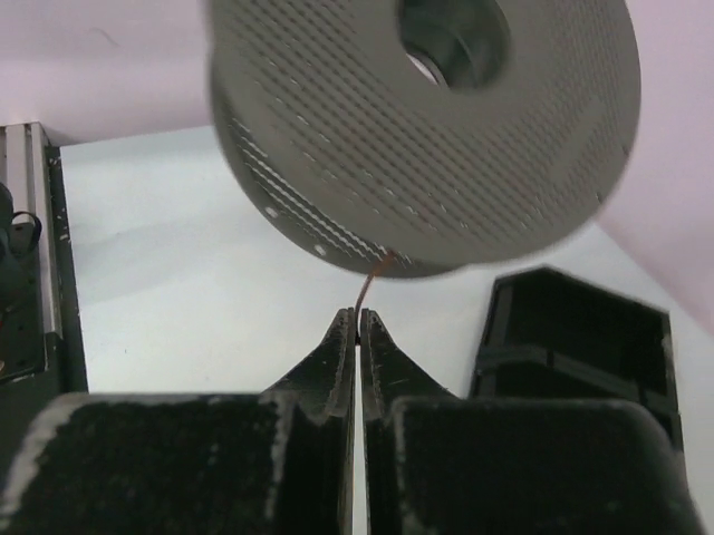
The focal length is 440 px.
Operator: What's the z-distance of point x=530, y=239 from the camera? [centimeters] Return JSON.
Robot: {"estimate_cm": 18.2}
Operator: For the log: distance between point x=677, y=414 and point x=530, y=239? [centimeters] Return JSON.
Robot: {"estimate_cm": 33.7}
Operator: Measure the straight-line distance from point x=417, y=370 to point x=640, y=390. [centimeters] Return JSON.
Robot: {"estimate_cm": 40.9}
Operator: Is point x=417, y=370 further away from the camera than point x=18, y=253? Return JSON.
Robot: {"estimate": false}
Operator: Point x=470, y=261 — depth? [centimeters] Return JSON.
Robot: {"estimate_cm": 17.3}
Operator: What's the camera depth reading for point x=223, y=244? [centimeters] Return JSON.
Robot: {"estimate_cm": 54.2}
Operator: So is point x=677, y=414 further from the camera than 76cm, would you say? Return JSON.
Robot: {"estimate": false}
